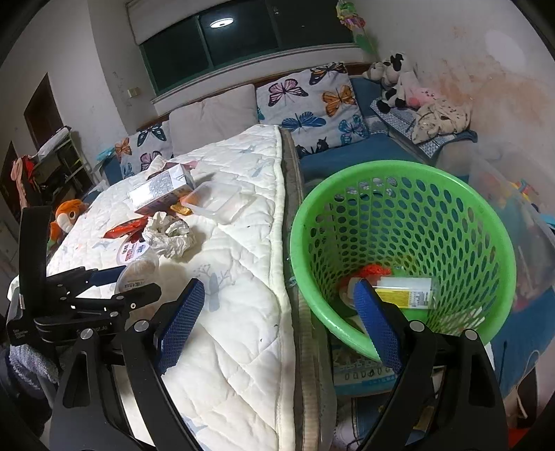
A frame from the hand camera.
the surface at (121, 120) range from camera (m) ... 1.24
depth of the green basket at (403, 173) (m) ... 0.27
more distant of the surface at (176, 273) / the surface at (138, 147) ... surface at (138, 147)
